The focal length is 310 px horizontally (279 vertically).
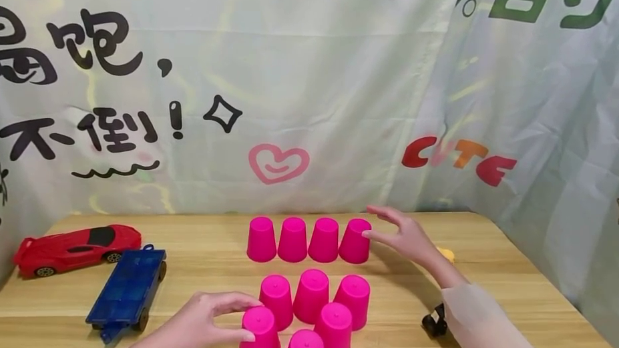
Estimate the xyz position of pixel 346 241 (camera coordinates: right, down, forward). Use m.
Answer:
(0.070, 0.146, 0.622)

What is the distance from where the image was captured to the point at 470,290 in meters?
0.47

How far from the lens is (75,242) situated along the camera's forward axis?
54.8 cm

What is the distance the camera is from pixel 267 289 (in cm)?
46.5

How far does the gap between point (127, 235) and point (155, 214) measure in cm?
9.5

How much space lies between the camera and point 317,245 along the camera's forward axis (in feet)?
2.02

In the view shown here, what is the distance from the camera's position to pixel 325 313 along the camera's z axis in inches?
17.33

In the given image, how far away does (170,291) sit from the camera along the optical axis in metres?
0.54

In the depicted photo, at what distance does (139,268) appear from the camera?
0.52 meters

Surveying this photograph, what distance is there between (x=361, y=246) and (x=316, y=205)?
16.3 cm

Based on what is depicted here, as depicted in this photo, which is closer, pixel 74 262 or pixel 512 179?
pixel 74 262

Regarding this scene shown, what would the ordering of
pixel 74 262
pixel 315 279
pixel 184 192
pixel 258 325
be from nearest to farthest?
pixel 258 325 < pixel 315 279 < pixel 74 262 < pixel 184 192

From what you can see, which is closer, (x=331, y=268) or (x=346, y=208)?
(x=331, y=268)

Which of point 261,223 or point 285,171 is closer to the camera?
point 261,223

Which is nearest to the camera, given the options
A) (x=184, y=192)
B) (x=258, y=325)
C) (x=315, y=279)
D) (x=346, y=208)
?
(x=258, y=325)

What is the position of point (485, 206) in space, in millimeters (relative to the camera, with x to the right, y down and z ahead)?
(395, 82, 757)

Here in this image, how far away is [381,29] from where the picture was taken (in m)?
0.50

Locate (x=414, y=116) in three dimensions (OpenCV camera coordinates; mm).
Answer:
(200, -123, 621)

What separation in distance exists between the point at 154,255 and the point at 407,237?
44.8 centimetres

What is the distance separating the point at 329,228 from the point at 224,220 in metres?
0.25

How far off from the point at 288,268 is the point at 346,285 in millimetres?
151

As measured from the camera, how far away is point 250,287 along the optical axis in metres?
0.56

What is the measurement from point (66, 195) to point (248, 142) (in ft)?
1.44
